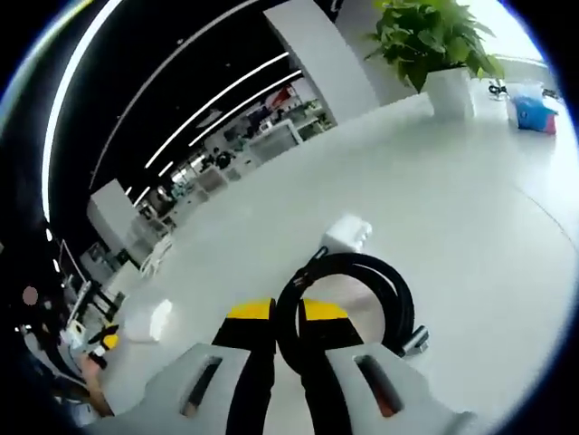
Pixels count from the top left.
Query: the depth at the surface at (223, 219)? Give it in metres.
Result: 0.580m
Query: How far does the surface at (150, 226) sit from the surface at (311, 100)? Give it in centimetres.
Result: 481.3cm
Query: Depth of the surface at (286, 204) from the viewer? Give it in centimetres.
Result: 42.2cm
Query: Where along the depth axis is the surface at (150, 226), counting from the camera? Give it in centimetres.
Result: 324.4cm
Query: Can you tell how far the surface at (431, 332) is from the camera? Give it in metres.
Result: 0.091m
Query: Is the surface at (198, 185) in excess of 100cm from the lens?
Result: yes
